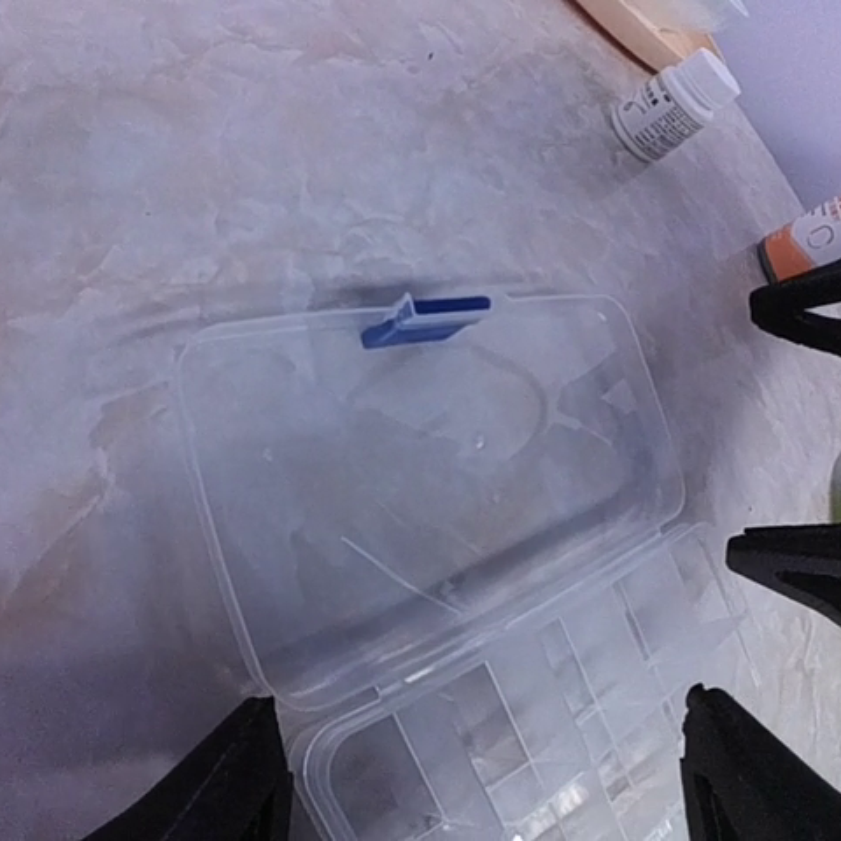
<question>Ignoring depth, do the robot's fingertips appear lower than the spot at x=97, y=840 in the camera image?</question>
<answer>No.</answer>
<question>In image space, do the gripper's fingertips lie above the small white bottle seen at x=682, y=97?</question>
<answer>No.</answer>
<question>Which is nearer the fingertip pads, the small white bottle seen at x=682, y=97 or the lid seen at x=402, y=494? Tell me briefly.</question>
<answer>closer: the lid</answer>
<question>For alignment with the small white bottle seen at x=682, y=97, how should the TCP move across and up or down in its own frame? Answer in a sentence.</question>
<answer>Move 9.3 cm to the right and 11.2 cm up.</answer>
